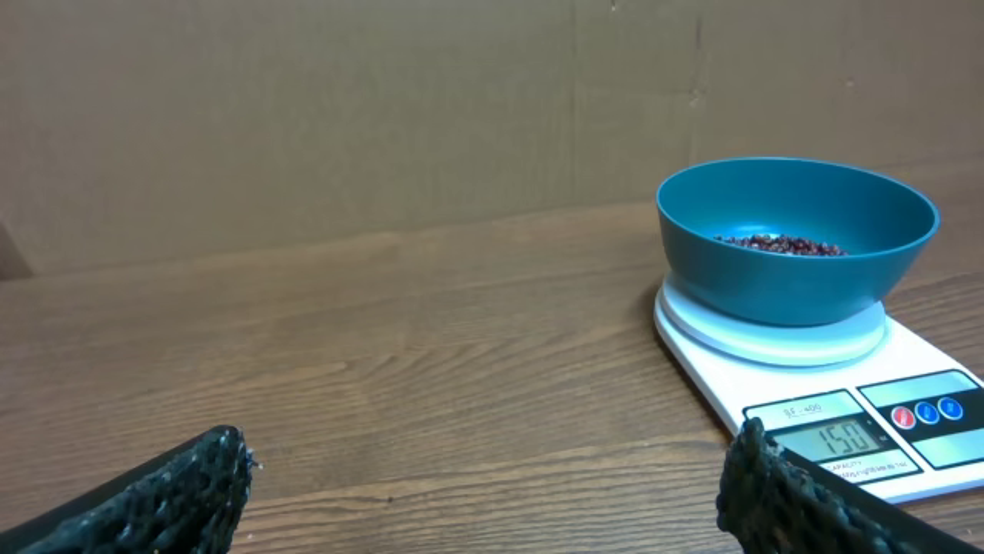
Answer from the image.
- If I wanted my jaws lined up with the white scale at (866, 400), how far would I slide sideways? (in millimeters) Reply in plain English.
- The lateral shift required before the jaws line up with the white scale is 216mm right.
- What's the remaining forward stroke to the bowl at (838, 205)? (in millimeters) Reply in plain English.
- The forward offset of the bowl from the gripper's fingertips along the tool axis is 298mm.
- Along the line the hand is pointing, how far ahead of the fingertips does the white scale lie? (in millimeters) Reply in plain English.
- The along-axis distance from the fingertips to the white scale works out to 156mm.
- Determine the left-right offset of the bowl from the fingertips. (in millimeters) Reply in plain English.
- The TCP must translate sideways to align with the bowl, by 265mm right.
